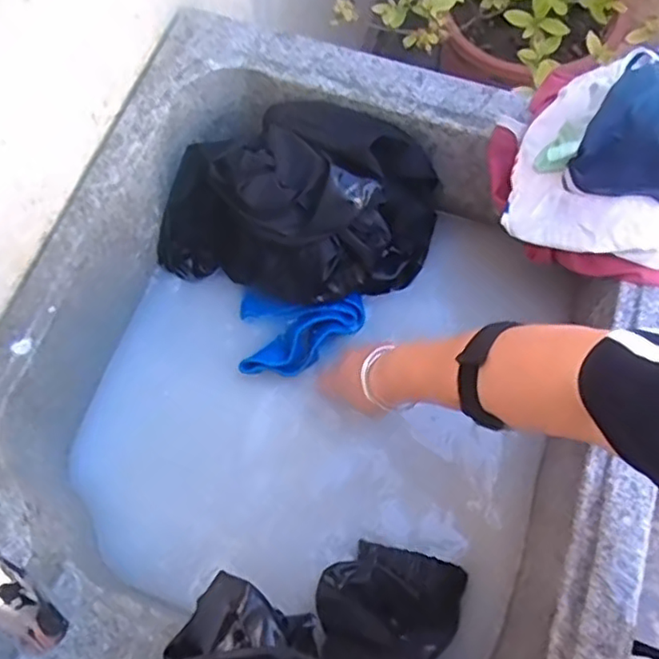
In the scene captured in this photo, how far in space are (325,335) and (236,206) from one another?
17.1 cm

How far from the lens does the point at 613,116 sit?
0.483m

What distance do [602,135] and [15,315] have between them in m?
0.500

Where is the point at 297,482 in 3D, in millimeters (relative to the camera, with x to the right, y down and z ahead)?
(-33, 162, 678)

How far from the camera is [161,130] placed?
63.3 centimetres

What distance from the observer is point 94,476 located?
2.128ft

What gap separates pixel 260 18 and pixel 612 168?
0.577 m

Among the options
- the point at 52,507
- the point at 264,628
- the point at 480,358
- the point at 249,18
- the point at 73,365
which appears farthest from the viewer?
the point at 249,18

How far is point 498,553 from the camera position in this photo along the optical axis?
63.7 centimetres

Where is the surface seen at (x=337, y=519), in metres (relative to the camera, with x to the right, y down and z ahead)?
(0.008, 0.199, 0.671)

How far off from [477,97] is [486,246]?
0.607ft

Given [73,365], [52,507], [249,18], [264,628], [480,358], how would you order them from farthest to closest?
[249,18] → [73,365] → [52,507] → [264,628] → [480,358]

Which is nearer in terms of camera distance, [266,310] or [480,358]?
[480,358]

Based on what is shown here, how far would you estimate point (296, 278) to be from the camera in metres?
0.668

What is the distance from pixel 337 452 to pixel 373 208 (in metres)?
0.259

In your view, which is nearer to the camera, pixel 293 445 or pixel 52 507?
pixel 52 507

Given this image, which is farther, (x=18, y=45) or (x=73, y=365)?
(x=73, y=365)

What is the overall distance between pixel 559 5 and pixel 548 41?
4.7 centimetres

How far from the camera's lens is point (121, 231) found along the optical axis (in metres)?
0.622

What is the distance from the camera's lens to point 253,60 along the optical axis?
0.651m

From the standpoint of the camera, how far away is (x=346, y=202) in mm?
629

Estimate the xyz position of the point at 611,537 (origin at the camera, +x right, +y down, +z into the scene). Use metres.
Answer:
(0.212, 0.156, 0.482)

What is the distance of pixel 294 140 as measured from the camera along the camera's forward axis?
63.4 centimetres
